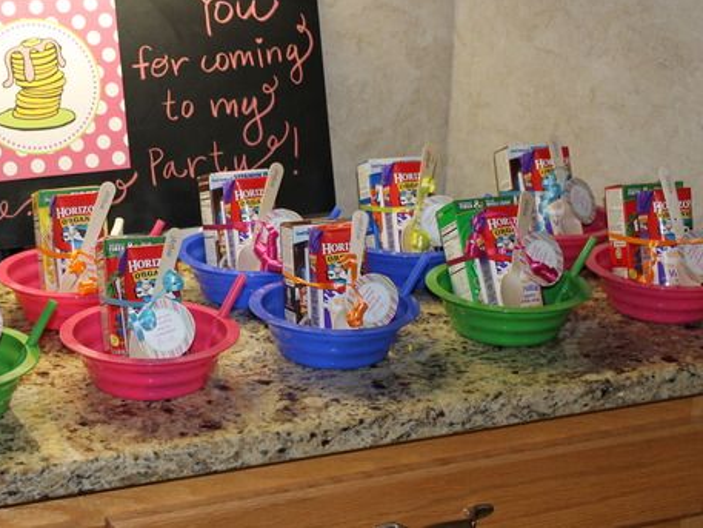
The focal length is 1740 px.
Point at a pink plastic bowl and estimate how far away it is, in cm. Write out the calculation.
Position in the image: (149, 368)
Edges: (68, 348), (234, 344)
Size in pixels = sqrt((234 - 68)^2 + (348 - 344)^2) = 166 px
True size: about 14.3 cm
Depth = focal length * true size / size in pixels = 1740 * 14.3 / 166 = 149.9 cm
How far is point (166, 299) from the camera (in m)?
1.53
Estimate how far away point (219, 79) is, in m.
1.92
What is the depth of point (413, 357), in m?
1.60
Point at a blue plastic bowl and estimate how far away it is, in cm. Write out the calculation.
Position in the image: (328, 339)
Edges: (253, 311), (394, 340)
Size in pixels = sqrt((394 - 253)^2 + (340 - 311)^2) = 144 px
True size: about 13.0 cm
Depth = focal length * true size / size in pixels = 1740 * 13.0 / 144 = 157.1 cm
